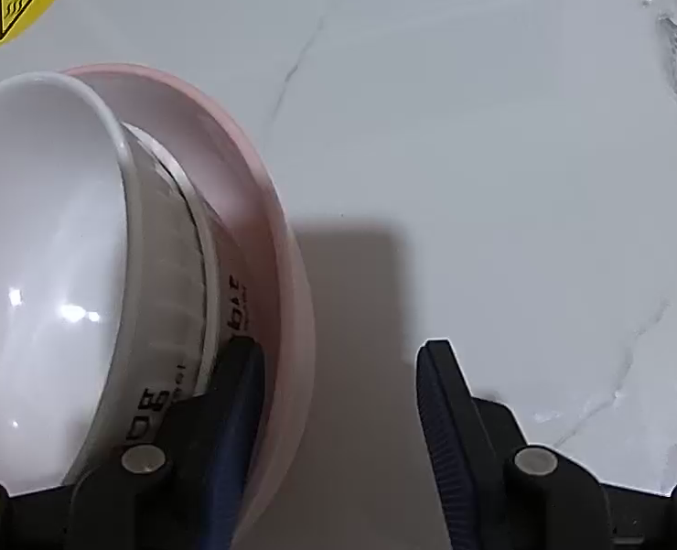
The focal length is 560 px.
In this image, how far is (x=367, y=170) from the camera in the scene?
0.656ft

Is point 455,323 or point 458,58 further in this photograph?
point 458,58

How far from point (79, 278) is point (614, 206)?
0.17 metres

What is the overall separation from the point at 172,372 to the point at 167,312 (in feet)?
0.04

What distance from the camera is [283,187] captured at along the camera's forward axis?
207 mm

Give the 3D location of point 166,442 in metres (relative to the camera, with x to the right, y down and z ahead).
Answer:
(-0.028, 0.028, 0.085)

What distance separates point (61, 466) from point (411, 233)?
135 millimetres

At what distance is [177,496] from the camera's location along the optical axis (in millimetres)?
75

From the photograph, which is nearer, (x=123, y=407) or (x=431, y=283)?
(x=123, y=407)

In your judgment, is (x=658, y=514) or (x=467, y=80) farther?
(x=467, y=80)

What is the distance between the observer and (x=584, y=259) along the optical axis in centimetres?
17.2

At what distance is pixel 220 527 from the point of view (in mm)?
76

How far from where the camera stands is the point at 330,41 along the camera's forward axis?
0.22 meters

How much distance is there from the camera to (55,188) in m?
0.14

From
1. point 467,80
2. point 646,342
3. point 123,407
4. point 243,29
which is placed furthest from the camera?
point 243,29

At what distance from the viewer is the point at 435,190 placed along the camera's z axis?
191 millimetres

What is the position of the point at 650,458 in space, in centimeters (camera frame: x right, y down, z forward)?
(9.7, 6.0, 15.0)

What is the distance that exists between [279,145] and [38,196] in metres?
0.10

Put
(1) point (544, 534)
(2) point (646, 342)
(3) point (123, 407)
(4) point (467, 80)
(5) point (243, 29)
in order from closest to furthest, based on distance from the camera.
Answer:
(1) point (544, 534) < (3) point (123, 407) < (2) point (646, 342) < (4) point (467, 80) < (5) point (243, 29)

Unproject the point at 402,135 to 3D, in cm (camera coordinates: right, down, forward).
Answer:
(2.4, -5.1, 20.0)

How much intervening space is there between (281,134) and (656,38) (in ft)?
0.52

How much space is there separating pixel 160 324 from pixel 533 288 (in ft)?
0.40

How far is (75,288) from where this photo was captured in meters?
0.16
